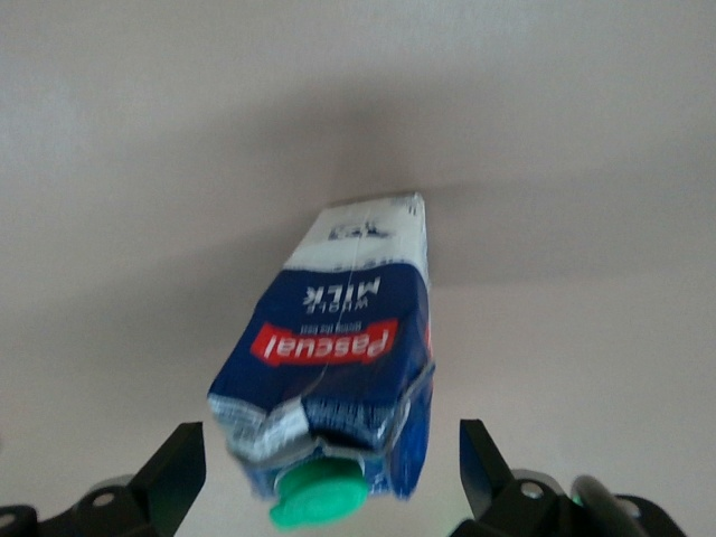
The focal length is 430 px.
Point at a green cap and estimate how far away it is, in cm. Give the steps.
Position in the image: (321, 491)
Endpoints: (279, 497), (366, 484)
Size in pixels = √((366 − 279)² + (497 − 484)²) = 88 px
True size ≈ 3.0 cm
Depth = focal length × true size / size in pixels = 430 × 3.0 / 88 = 14.7 cm
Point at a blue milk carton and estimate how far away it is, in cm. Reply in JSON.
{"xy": [319, 396], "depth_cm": 13.7}
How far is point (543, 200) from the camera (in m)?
0.299
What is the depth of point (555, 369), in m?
0.362
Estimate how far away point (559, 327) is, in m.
0.343
